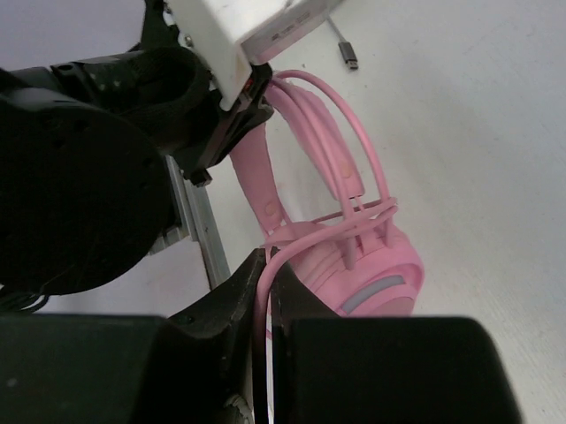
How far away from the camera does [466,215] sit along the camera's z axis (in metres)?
0.359

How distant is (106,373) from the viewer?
1.19 inches

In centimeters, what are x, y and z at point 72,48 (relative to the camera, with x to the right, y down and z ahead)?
(-39.7, -31.9, 64.4)

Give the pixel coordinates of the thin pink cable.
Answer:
(263, 283)

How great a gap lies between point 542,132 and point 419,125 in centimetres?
12.0

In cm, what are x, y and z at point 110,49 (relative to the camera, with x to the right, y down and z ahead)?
(-33.7, -33.0, 67.1)

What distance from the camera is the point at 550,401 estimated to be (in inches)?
11.49

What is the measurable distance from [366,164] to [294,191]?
97mm

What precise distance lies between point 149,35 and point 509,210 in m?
0.350

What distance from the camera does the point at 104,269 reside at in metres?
0.112

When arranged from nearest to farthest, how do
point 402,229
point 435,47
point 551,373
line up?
point 551,373 → point 402,229 → point 435,47

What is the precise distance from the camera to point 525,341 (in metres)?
0.310

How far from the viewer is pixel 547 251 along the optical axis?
1.054ft

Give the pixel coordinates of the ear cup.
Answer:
(376, 274)

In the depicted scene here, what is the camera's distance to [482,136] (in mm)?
373

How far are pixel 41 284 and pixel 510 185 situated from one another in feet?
1.296

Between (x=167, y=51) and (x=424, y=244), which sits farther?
(x=424, y=244)

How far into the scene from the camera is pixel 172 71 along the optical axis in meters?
0.171

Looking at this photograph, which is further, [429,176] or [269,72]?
[429,176]
